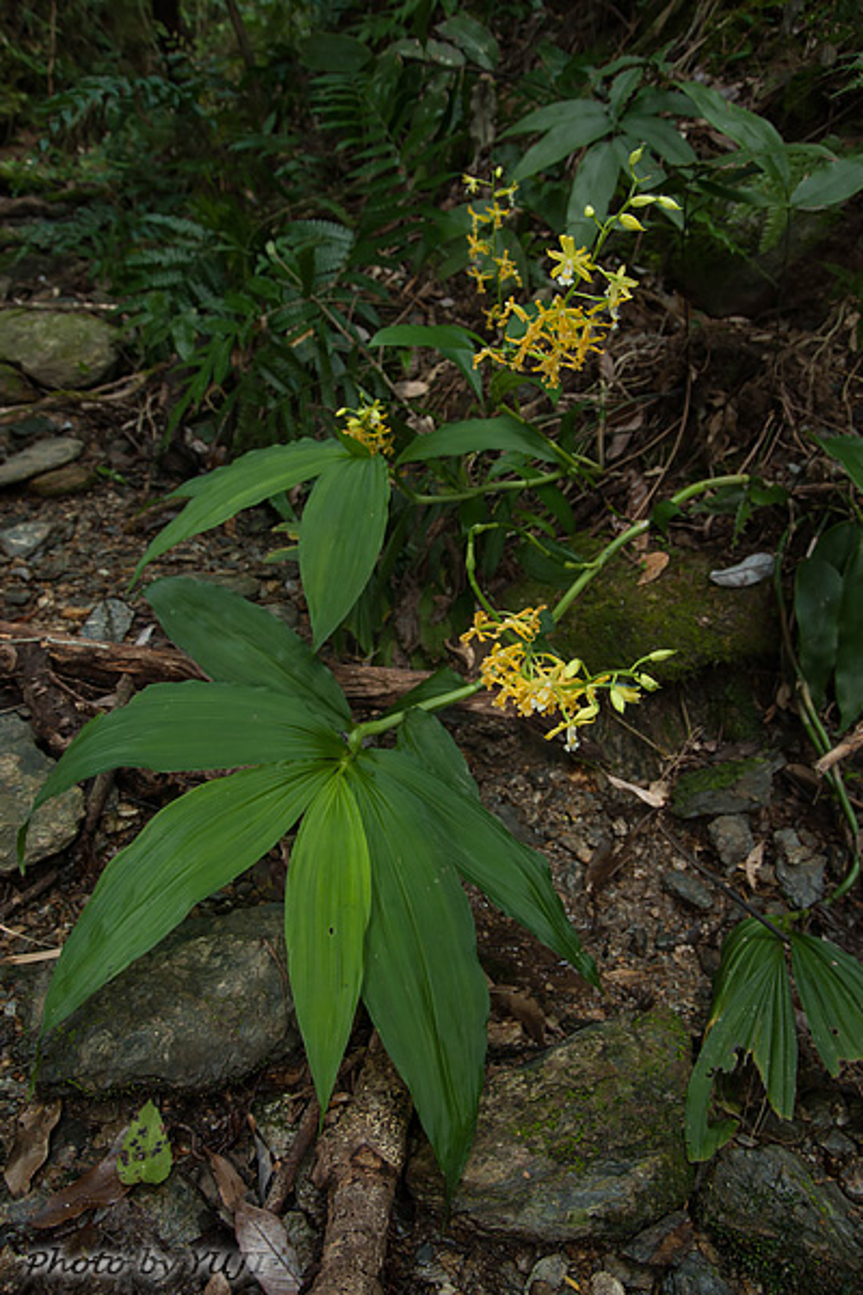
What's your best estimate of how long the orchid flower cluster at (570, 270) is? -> It comes to about 17 centimeters.
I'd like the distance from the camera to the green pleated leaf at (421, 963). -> Maybe 54 centimeters.
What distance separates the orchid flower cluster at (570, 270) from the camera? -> It's about 64 centimeters away.
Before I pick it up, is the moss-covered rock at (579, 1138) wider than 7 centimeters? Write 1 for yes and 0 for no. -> 1
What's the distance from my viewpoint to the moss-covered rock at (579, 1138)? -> Around 61 centimeters.
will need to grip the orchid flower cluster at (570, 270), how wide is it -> Just about 11 centimeters.
